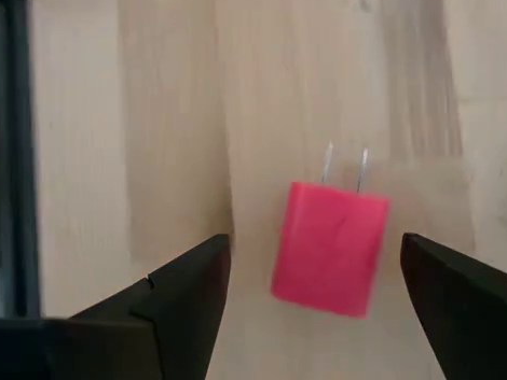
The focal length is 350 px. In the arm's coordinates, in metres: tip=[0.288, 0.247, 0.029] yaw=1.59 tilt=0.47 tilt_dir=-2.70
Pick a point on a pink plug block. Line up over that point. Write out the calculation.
Pink plug block: pixel (328, 248)
Spot straight below the gripper: (315, 245)
Offset right in the picture ≈ 0.004 m
Offset up in the picture ≈ 0.000 m
Picture right, in the arm's axes = (cos(yaw), sin(yaw)) = (cos(1.59), sin(1.59)) = (-0.019, 1.000)
Picture up, in the arm's axes = (-sin(yaw), cos(yaw)) = (-1.000, -0.019)
Move = offset right × picture right + offset up × picture up = 0.004 × (-0.019, 1.000) + 0.000 × (-1.000, -0.019) = (0.000, 0.004) m
Target = tip + move = (0.288, 0.247) + (0.000, 0.004) = (0.288, 0.251) m
Length of the move = √(0.000² + 0.004²) = 0.004 m
Lined up before moving (within 0.02 m)? 0.004 < 0.02, so yes
